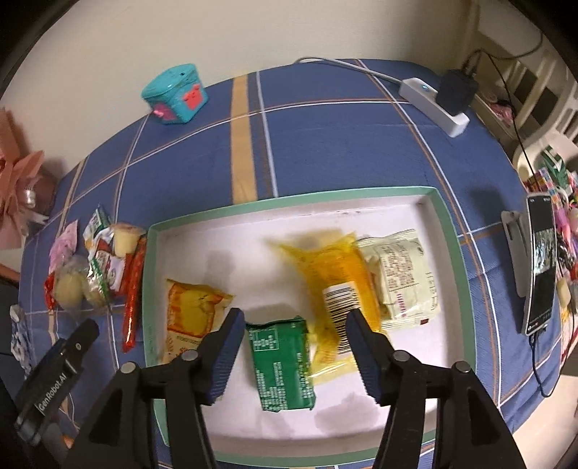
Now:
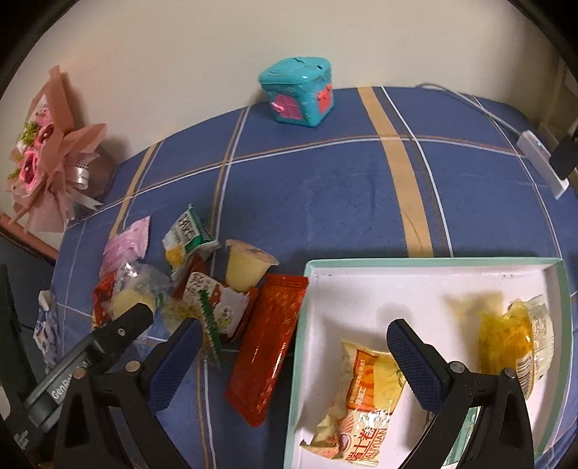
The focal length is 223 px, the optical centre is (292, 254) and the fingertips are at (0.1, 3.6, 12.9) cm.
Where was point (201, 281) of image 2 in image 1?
[101, 256]
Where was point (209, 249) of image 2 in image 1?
[108, 233]
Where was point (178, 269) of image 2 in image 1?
[91, 251]
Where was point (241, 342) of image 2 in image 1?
[127, 296]
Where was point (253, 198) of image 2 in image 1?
[136, 190]
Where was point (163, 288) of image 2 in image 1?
[84, 268]
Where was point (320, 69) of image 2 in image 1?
[182, 75]
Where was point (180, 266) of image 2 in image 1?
[92, 249]
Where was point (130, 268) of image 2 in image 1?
[65, 260]
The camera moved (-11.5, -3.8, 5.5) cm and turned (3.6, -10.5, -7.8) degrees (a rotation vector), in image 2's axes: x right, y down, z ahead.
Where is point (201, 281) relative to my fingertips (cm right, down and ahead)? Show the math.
Match in image 1: (101, 256)
Lens distortion: too large to triangulate
Estimated depth ≈ 18.9 cm
Right of the camera ≈ -8.3 cm
Down from the camera ≈ 2.4 cm
From the fingertips = (right, down, depth) − fingertips = (-8.3, 2.4, 18.9) − (0.1, 3.6, 12.9) = (-8.4, -1.2, 6.0) cm
Is that point where the fingertips would close? no
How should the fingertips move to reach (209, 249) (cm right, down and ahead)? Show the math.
Match in image 1: (108, 233)
Lens distortion: too large to triangulate
Estimated depth ≈ 21.0 cm
Right of the camera ≈ -8.3 cm
Down from the camera ≈ -0.4 cm
From the fingertips = (right, down, depth) − fingertips = (-8.3, -0.4, 21.0) − (0.1, 3.6, 12.9) = (-8.4, -4.0, 8.1) cm
Is that point where the fingertips would close? no
